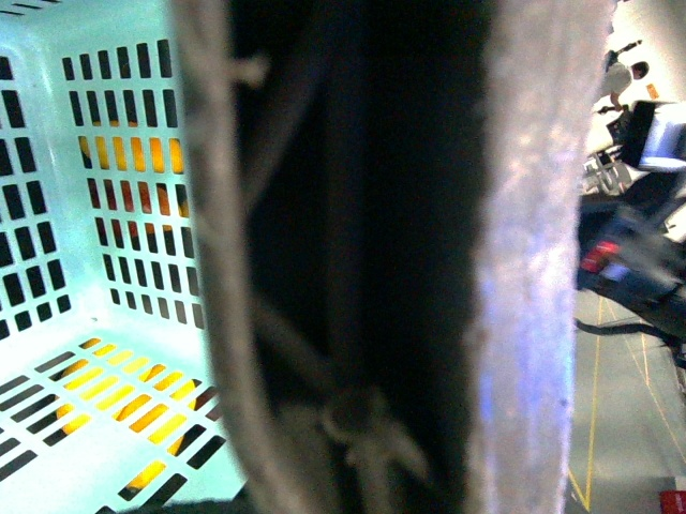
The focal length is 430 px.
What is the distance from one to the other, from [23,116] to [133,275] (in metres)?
0.12

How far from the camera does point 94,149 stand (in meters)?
0.28

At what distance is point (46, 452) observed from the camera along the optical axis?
0.23m

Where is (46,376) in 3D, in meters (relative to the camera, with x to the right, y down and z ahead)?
(-0.194, 0.074, 0.277)

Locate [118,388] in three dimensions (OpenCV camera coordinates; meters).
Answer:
(-0.145, 0.081, 0.274)

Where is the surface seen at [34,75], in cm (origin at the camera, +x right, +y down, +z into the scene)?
(-19.5, -11.9, 26.8)

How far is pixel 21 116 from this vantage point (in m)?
0.27

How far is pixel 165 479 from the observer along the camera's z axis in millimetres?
222

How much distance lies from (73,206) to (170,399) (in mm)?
153

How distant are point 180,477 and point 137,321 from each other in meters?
0.14

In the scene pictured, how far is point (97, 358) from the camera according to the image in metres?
0.30

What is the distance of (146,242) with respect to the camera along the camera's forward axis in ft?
0.95

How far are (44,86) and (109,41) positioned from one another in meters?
0.06

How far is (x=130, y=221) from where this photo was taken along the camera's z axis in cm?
29.1

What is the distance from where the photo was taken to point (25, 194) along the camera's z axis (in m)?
0.28

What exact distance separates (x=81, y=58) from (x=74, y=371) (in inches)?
7.97

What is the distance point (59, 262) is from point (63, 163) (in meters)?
0.07

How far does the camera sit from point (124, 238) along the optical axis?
0.975 ft
